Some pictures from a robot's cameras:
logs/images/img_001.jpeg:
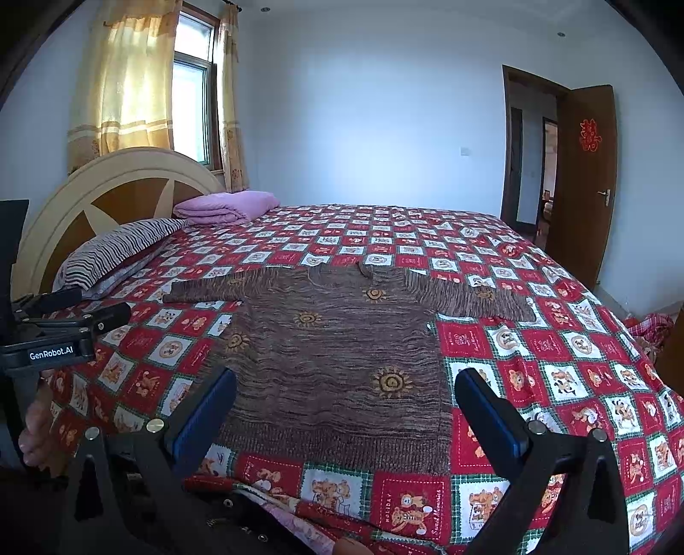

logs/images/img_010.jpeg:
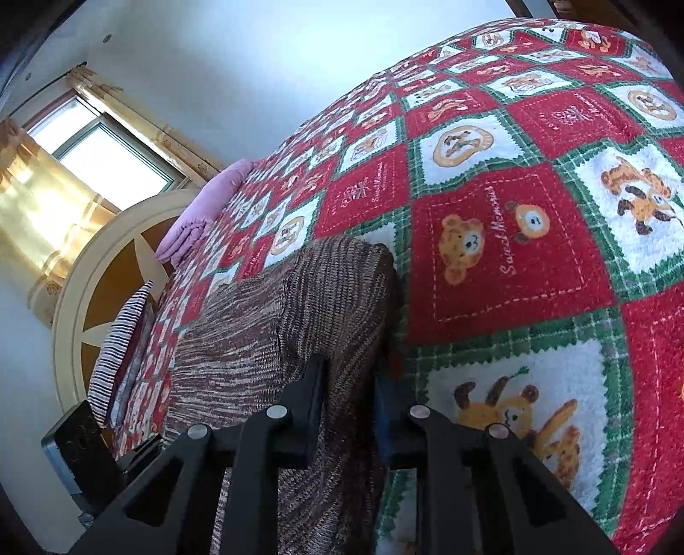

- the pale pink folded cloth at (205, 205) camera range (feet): 3
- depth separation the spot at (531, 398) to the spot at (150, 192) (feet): 4
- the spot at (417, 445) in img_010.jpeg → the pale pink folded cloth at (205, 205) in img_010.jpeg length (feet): 4
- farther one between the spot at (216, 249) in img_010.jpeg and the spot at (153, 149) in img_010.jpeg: spot at (153, 149) in img_010.jpeg
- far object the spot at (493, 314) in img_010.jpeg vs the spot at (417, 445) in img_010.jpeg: spot at (493, 314) in img_010.jpeg
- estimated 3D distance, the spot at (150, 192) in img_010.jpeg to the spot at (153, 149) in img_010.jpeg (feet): 1
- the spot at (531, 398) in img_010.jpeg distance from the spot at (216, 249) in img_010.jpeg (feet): 2
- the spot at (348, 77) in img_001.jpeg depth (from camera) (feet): 6
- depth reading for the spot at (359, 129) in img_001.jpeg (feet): 7
